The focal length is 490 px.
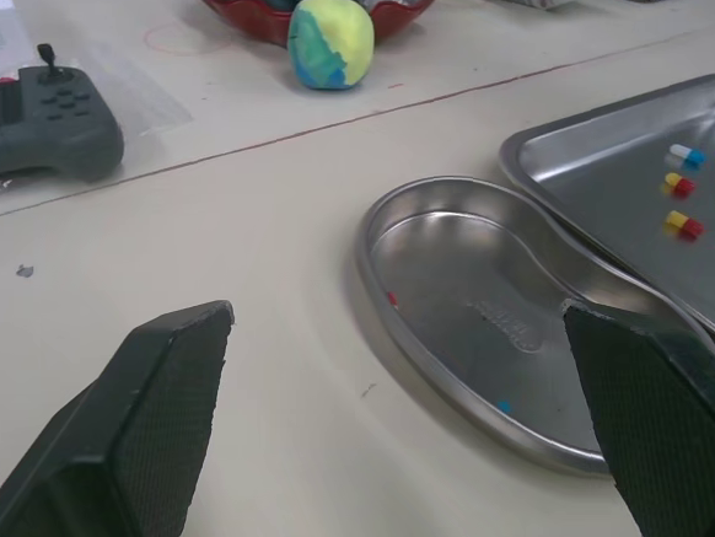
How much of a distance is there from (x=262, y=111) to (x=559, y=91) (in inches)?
9.87

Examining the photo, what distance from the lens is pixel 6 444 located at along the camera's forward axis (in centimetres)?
16.8

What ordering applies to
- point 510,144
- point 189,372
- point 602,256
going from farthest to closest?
point 510,144
point 602,256
point 189,372

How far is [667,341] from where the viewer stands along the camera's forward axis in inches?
2.80

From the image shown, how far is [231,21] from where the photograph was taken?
16.99 inches

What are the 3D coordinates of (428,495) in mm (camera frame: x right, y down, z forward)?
(24, 77, 163)

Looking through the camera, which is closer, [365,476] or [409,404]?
[365,476]

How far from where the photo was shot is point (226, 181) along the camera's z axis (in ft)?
0.955

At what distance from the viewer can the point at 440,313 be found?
22.8cm

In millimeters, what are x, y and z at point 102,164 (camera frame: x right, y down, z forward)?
(-146, -60, 276)

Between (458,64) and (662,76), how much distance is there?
0.192 meters

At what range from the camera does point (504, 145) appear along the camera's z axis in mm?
301

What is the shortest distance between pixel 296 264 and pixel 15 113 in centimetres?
18.2

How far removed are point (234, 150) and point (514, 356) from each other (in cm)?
21.6

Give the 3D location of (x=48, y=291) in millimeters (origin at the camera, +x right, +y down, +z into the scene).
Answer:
(-142, 11, 221)

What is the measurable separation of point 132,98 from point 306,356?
27.2cm

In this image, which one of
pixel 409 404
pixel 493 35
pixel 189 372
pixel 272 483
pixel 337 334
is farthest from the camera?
pixel 493 35

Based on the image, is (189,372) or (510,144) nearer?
(189,372)

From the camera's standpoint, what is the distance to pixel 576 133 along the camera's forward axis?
1.084 ft

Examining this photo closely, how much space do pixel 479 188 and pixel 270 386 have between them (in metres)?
0.161

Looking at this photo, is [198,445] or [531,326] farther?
[531,326]

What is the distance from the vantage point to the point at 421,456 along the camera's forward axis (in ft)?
0.567

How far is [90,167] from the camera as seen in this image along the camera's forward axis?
10.73 inches
